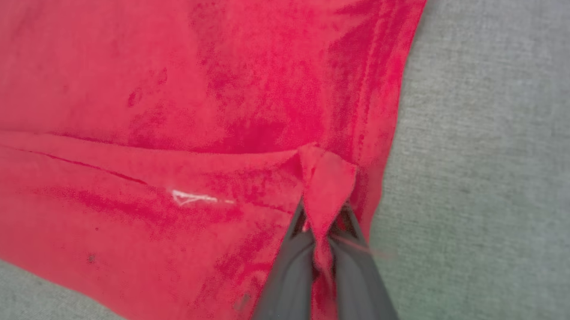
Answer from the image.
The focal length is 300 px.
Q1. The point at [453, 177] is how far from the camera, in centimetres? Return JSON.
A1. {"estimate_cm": 11.0}

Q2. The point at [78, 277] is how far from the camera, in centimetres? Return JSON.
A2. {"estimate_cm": 14.5}

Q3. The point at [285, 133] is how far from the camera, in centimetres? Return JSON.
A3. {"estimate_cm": 13.1}

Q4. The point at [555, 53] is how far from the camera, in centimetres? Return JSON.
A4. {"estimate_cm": 11.1}

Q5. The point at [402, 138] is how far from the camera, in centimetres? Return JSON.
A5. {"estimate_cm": 11.9}

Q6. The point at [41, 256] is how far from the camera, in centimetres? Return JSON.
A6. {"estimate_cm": 15.3}

